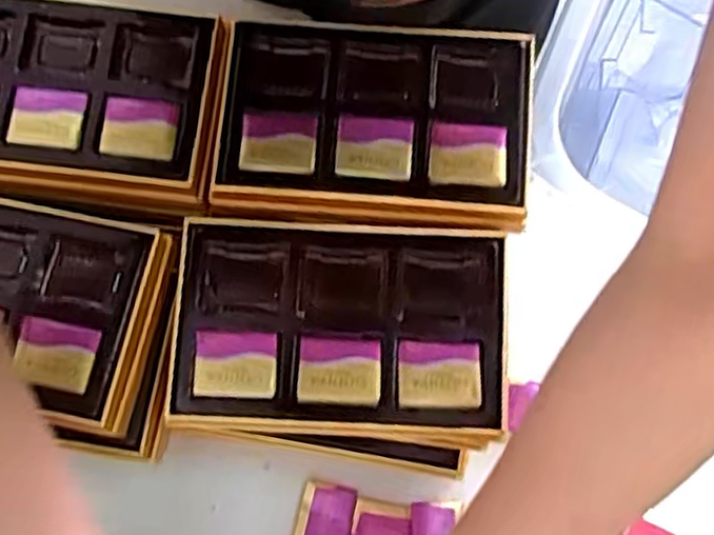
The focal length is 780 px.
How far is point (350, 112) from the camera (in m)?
0.402
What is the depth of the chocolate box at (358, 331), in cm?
38.7
